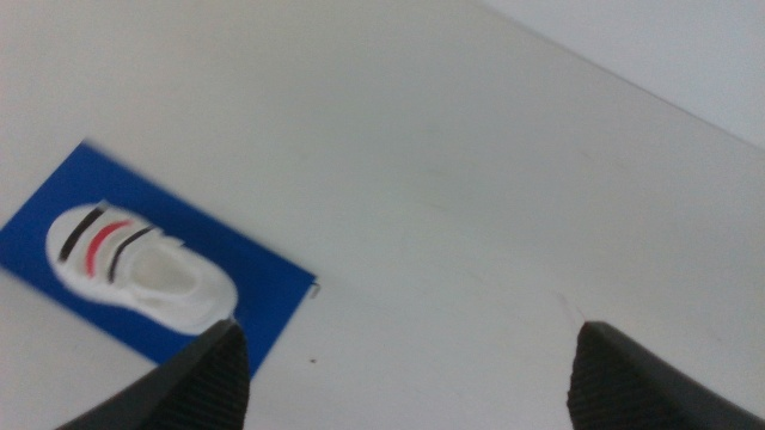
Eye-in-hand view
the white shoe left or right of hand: Left
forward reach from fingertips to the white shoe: 20 cm
